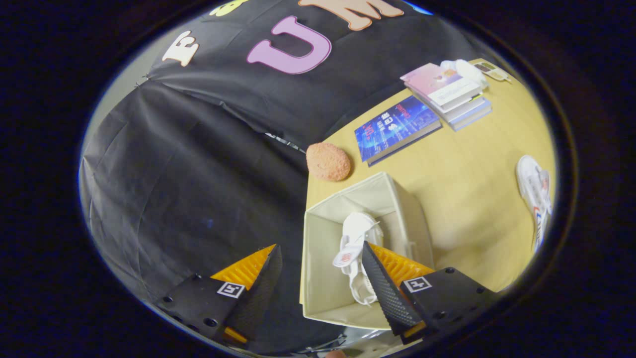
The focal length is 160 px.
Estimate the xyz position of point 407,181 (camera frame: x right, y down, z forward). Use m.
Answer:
(0.217, -0.012, 0.373)

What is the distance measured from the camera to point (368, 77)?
0.570m

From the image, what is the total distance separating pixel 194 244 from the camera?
425 mm

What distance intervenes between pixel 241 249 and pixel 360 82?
97.7 centimetres

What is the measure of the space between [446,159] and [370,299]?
0.385m

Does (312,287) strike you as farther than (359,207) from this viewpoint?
No

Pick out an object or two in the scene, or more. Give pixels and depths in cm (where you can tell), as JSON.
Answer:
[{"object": "blue book", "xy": [395, 129], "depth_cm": 42.6}, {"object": "white shoe", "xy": [355, 238]}, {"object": "cream fabric storage box", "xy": [397, 199], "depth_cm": 19.7}]

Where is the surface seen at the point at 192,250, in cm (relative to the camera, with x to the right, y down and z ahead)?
(-47.8, 27.8, 41.1)

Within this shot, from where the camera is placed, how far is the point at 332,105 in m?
0.720

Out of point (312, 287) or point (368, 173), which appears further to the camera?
point (368, 173)

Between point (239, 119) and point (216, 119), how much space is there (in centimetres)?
13.4

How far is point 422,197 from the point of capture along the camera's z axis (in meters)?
0.325

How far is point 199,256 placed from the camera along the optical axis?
1.385 ft

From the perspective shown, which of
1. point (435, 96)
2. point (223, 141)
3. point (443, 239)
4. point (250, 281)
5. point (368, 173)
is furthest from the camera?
point (223, 141)

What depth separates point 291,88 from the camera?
2.064ft

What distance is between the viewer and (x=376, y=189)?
0.264 metres

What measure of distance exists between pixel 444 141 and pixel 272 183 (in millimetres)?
744

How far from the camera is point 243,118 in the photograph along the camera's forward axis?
723 mm
